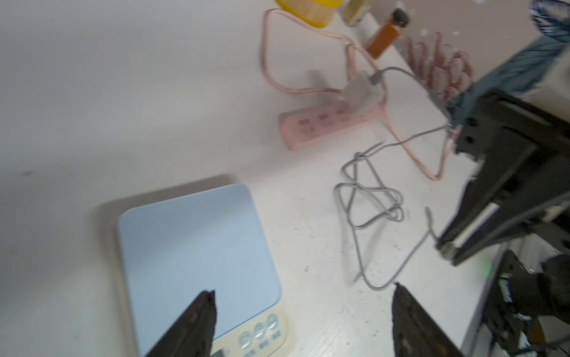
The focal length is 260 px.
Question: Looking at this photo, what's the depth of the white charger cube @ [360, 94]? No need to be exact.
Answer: About 0.42 m.

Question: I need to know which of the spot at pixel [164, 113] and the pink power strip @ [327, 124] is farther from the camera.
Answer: The pink power strip @ [327, 124] is deeper.

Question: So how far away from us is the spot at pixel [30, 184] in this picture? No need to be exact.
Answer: 0.25 m.

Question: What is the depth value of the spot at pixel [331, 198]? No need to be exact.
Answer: Roughly 0.39 m from the viewpoint.

